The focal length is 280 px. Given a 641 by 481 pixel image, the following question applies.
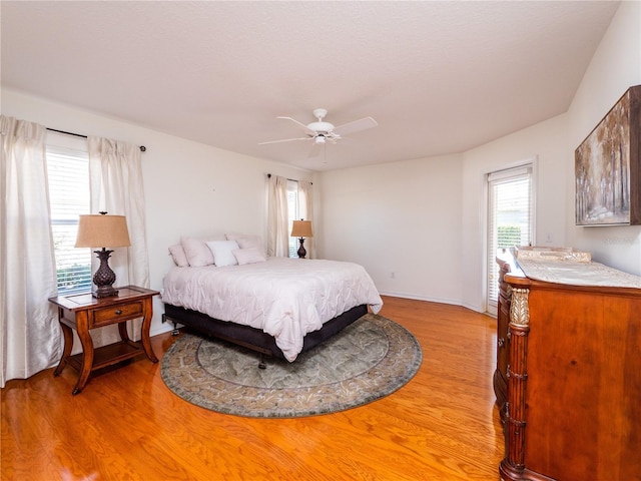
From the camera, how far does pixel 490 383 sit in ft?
7.60

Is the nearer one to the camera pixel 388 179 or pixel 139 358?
pixel 139 358

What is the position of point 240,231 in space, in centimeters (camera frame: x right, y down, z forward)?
(-128, -14, 453)

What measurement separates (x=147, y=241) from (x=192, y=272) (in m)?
0.77

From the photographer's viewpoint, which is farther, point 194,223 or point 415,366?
point 194,223

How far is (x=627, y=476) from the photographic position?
1.17 meters

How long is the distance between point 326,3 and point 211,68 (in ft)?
3.38

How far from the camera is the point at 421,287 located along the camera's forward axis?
5.02 metres

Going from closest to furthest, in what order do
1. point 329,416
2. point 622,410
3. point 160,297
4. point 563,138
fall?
point 622,410 → point 329,416 → point 563,138 → point 160,297

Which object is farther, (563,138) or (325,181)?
(325,181)

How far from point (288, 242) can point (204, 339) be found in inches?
95.2

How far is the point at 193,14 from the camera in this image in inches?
61.9

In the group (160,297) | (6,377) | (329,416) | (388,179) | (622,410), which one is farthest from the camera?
(388,179)

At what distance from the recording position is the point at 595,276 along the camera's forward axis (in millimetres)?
1314

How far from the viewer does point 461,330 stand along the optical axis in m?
3.51

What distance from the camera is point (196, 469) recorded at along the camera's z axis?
1521mm

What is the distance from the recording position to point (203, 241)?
371cm

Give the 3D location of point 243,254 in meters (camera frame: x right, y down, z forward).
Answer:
(-1.01, 0.18, 3.72)

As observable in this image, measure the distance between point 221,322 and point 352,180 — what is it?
3867 mm

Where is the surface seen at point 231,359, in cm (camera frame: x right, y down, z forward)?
(-87, 116, 277)

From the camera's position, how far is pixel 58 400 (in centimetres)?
212

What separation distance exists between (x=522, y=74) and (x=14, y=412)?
4477mm

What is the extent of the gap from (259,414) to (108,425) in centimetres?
98
